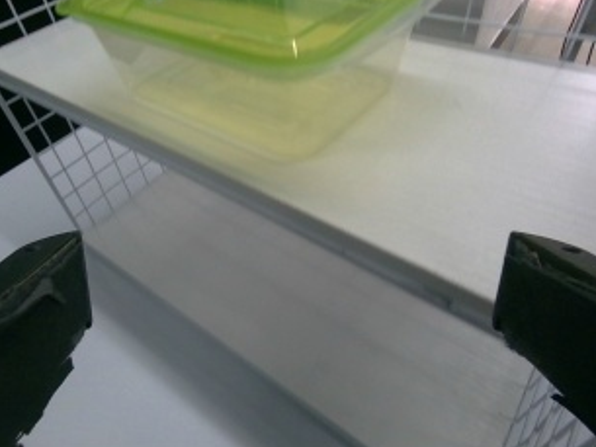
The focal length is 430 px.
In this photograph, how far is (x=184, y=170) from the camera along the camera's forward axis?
0.622 ft

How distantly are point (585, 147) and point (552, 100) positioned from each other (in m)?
0.033

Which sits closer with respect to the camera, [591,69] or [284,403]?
[591,69]

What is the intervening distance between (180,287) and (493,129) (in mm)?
270

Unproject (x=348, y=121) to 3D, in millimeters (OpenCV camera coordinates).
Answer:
(22, -44, 189)

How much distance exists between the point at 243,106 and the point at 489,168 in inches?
3.95

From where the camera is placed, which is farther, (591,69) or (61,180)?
(61,180)

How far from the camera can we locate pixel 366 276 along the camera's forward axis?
1.184 feet

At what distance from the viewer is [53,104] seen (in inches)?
9.33

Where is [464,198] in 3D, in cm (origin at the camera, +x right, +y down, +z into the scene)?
(5.9, -0.9, 15.8)

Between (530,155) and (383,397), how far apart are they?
190 mm

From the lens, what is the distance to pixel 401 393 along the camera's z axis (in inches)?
11.63

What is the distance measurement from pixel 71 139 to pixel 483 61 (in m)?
0.515

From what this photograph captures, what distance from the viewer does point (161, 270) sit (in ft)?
1.228

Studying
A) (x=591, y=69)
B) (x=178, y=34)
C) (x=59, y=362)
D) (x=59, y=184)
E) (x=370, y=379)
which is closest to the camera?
(x=59, y=362)

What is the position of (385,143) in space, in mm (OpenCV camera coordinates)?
(36, -33, 181)

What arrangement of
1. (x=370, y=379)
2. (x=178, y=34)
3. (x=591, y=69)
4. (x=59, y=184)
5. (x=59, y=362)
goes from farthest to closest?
1. (x=59, y=184)
2. (x=370, y=379)
3. (x=591, y=69)
4. (x=178, y=34)
5. (x=59, y=362)

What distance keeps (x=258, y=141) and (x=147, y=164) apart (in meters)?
0.351

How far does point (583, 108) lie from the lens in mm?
192

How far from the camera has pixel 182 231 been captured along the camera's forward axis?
40.5cm

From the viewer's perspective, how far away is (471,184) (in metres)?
0.163

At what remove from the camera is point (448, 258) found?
140 mm
